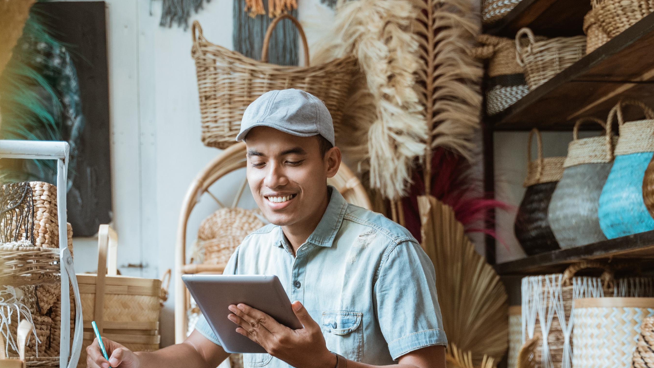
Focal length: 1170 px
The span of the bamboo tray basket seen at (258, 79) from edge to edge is 0.49 m.
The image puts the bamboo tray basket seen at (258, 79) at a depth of 3.57 m.
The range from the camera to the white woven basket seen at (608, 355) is 3.14 m.
